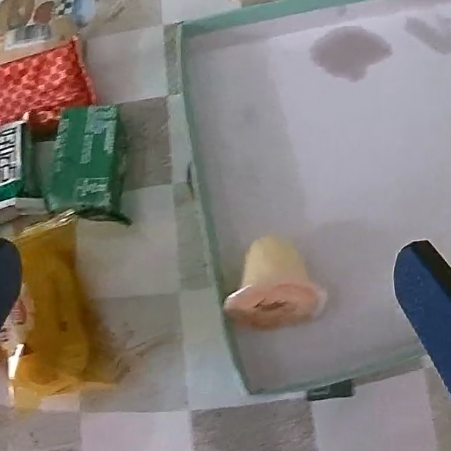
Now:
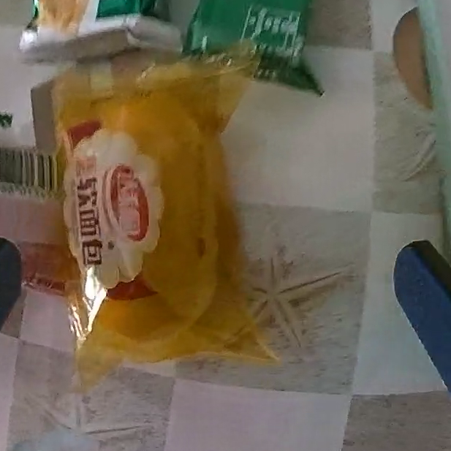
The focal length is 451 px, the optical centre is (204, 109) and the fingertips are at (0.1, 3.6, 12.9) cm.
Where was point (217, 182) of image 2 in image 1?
[75, 289]
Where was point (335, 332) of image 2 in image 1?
[168, 370]
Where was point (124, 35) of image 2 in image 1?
[12, 209]
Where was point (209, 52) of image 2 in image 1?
[58, 212]
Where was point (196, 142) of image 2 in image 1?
[52, 268]
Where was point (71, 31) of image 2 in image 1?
out of view
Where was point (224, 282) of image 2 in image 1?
[94, 348]
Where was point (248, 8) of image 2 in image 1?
[77, 180]
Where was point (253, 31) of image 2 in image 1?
[81, 194]
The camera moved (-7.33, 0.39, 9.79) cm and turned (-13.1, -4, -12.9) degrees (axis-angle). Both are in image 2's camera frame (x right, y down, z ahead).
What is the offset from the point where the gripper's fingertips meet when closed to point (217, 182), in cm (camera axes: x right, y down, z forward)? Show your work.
Same point in image 1: (75, 289)
Lens distortion: too large to triangulate
Depth ≈ 14.5 cm
Right of the camera = (x - centre x) · depth / focal length = (217 - 204) · 14.5 / 451 = 0.4 cm
Down from the camera = (y - centre y) · depth / focal length = (182 - 109) · 14.5 / 451 = 2.3 cm
From the fingertips = (right, down, depth) - fingertips = (0.4, 2.3, 14.5) - (0.1, 3.6, 12.9) = (0.3, -1.3, 1.6) cm
Between the fingers? no
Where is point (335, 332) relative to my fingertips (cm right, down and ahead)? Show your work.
Same point in image 1: (168, 370)
Lens distortion: too large to triangulate
Depth ≈ 13.8 cm
Right of the camera ≈ 4.5 cm
Down from the camera ≈ 7.7 cm
From the fingertips = (right, down, depth) - fingertips = (4.5, 7.7, 13.8) - (0.1, 3.6, 12.9) = (4.4, 4.1, 0.9) cm
Between the fingers? no
